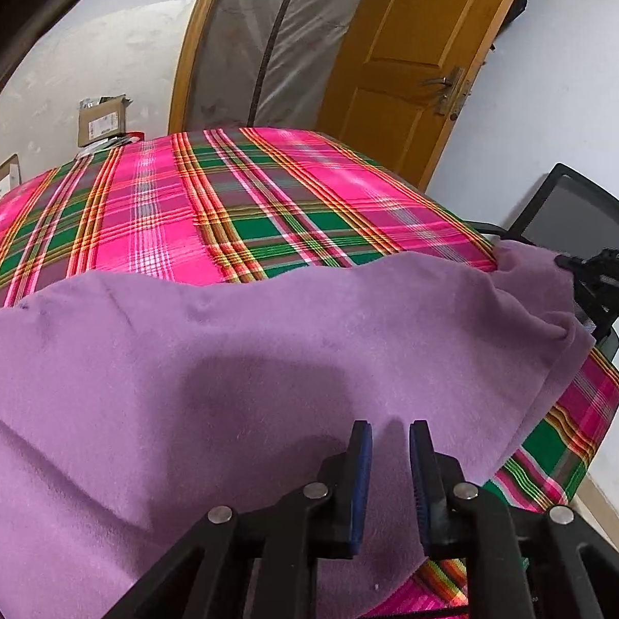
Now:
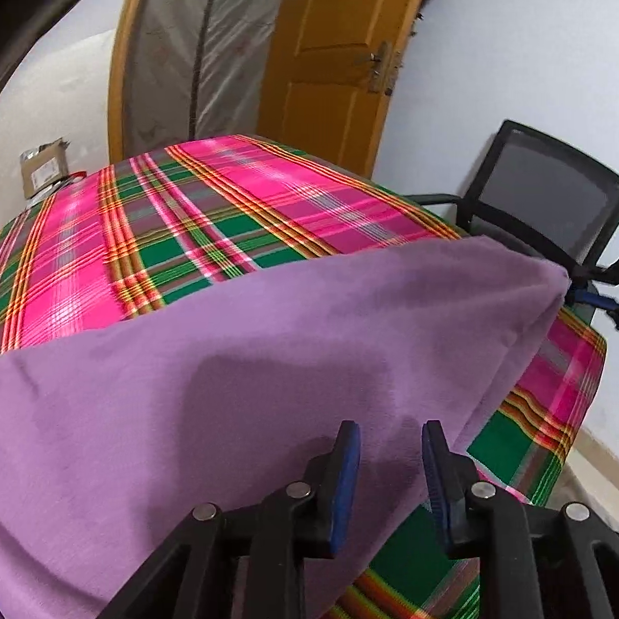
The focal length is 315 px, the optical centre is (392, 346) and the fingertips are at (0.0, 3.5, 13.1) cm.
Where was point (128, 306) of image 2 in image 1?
[227, 270]
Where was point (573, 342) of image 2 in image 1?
[600, 377]
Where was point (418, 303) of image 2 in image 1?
[477, 319]
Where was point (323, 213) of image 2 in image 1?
[404, 227]
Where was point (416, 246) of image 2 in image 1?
[480, 272]
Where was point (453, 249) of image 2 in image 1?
[506, 274]
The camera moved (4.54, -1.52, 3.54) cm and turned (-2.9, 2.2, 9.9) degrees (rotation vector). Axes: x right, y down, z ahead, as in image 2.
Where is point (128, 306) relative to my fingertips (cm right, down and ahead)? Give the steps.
In image 1: (227, 270)
Lens distortion: too large to triangulate
Estimated depth ~ 15.7 cm
Right of the camera ~ -18.1 cm
Down from the camera ~ -2.8 cm
Offset = (right, down, depth) - fingertips = (-18.1, -2.8, 15.7) - (0.0, 3.5, 13.1) = (-18.1, -6.3, 2.6) cm
Would closing now pinch that exact spot? no
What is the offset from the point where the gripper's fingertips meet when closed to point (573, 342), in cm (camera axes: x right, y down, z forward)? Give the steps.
In image 1: (600, 377)
Lens distortion: significant, but it mostly cancels in the depth
With the camera's turn undone = (600, 377) rotated by (2.9, -2.2, -9.9) degrees = (584, 326)
Shift in y = 326 - 342 = -16 px
Pixels from centre = 326 - 346 = -20 px
Depth = (focal length * move down - pixels from centre * move ahead) / shift = (315 * (-1.52) - (-20) * 3.54) / (-16) = (-478.8 - (-70.8)) / (-16) = -408 / (-16) = 25.5 cm
Right of the camera ~ 16.5 cm
Down from the camera ~ -0.4 cm
Offset = (right, down, depth) - fingertips = (16.5, -0.4, 25.5) - (0.0, 3.5, 13.1) = (16.5, -3.9, 12.4) cm
Would closing now pinch that exact spot? no
